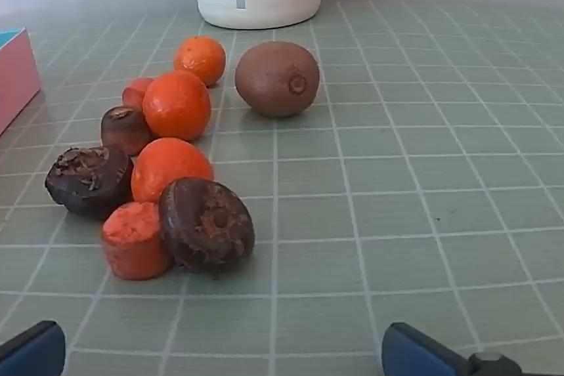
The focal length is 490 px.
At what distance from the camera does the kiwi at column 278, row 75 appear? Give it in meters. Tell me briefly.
Looking through the camera, the kiwi at column 278, row 75 is about 0.272m away.
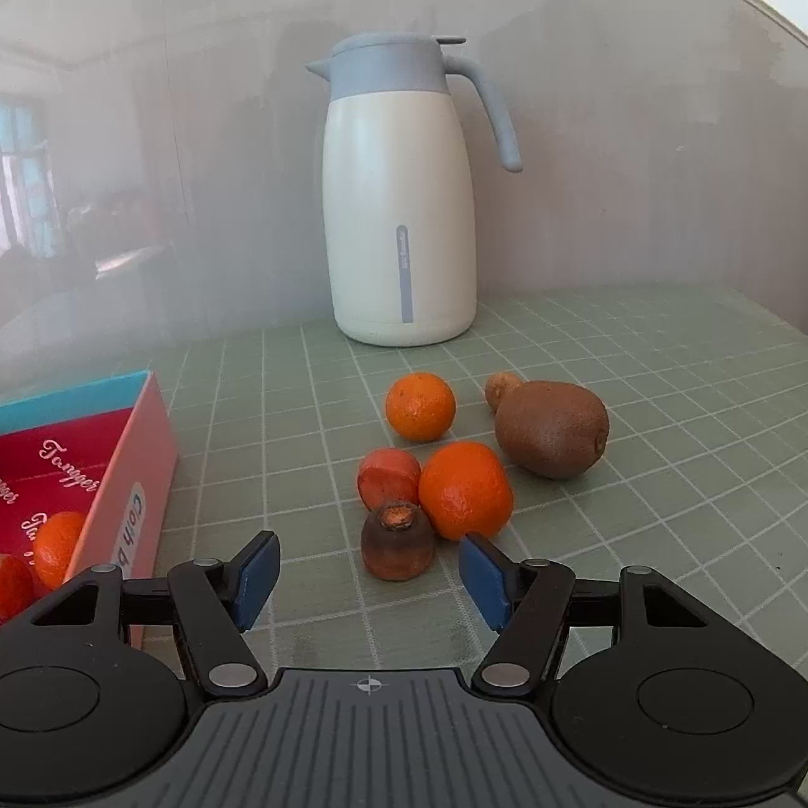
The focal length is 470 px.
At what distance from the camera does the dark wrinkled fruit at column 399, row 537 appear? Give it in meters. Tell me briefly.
Looking through the camera, the dark wrinkled fruit at column 399, row 537 is about 0.170m away.
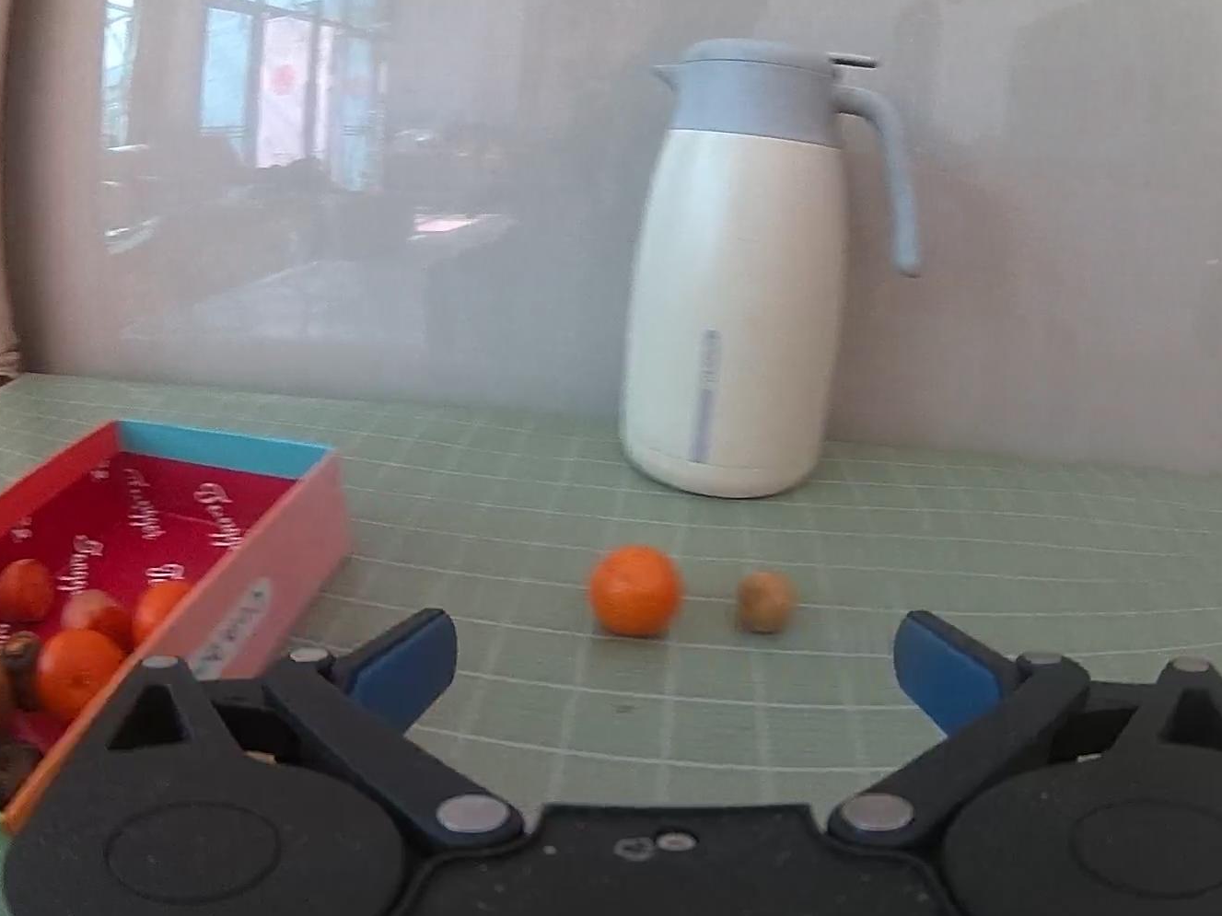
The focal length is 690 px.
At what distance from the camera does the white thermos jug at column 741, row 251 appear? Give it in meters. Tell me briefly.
Looking through the camera, the white thermos jug at column 741, row 251 is about 0.345m away.
